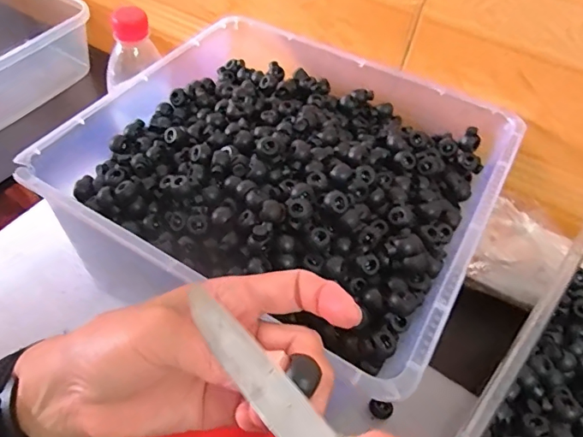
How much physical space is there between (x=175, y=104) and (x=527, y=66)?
0.972ft

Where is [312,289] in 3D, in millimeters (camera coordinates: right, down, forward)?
(8, 34, 231)

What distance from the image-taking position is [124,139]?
401mm

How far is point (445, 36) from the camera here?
0.44m

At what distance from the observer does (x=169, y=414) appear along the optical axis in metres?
0.21

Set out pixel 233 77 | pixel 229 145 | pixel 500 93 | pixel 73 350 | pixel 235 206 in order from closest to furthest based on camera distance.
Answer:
pixel 73 350 → pixel 235 206 → pixel 229 145 → pixel 500 93 → pixel 233 77

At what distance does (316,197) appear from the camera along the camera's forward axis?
14.36 inches

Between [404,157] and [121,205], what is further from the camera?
[404,157]

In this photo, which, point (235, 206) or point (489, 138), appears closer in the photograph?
point (235, 206)

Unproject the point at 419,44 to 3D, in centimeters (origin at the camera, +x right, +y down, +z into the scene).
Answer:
(10.8, -15.4, 45.2)

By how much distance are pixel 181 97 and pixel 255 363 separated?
34.7cm

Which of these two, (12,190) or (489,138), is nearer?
(489,138)

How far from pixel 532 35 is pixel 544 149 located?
0.329ft

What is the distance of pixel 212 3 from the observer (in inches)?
21.38

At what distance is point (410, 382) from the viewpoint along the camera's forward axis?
25.9 cm

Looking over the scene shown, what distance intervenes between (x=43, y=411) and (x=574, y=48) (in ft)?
1.41

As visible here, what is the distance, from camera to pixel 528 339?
28.1 centimetres

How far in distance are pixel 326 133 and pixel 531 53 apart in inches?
6.56

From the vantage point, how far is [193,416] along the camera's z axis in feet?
0.72

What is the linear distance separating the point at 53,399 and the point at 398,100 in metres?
0.39

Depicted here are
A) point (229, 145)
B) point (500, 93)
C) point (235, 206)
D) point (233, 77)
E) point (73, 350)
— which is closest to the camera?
point (73, 350)

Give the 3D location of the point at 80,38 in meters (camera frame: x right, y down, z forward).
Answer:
(-0.271, -0.230, 0.586)

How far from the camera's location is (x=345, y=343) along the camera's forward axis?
12.68 inches
